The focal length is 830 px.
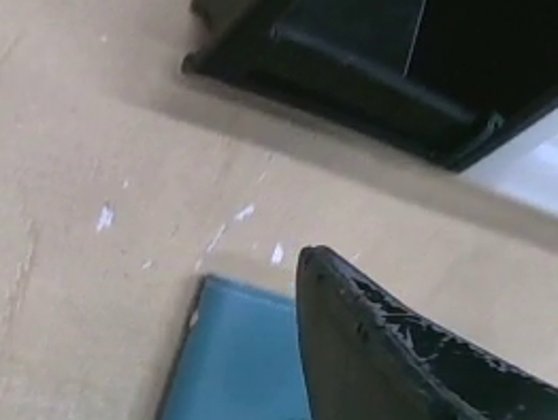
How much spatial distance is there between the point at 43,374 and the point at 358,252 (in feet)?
0.431

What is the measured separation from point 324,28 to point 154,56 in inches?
2.78

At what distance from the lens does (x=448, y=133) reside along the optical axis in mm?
291

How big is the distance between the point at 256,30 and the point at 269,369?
0.119m

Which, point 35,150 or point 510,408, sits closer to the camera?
point 510,408

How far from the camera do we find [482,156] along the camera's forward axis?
0.303 metres

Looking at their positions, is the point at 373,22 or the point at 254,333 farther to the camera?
the point at 373,22

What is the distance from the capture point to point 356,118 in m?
0.275

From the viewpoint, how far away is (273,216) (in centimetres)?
30.3

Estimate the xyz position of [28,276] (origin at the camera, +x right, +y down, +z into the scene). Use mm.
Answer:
(-77, 20, 250)

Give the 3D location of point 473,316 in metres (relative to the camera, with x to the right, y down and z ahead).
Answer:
(0.082, 0.045, 0.376)

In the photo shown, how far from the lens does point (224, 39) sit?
231mm

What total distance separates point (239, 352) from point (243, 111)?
8.1cm

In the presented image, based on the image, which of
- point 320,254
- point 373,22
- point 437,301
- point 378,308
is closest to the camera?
point 378,308

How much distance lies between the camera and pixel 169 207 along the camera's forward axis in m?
0.277

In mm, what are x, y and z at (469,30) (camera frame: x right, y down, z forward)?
(70, -67, 315)

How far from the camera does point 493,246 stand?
378 millimetres

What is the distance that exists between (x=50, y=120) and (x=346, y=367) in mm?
159

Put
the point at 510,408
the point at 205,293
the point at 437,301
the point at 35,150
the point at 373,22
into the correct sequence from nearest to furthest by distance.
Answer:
the point at 510,408 < the point at 35,150 < the point at 205,293 < the point at 373,22 < the point at 437,301

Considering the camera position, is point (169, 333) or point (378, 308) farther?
point (169, 333)

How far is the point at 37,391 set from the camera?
25.8cm

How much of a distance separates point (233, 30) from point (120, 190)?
0.224 feet

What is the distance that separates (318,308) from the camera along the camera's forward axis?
0.133 m
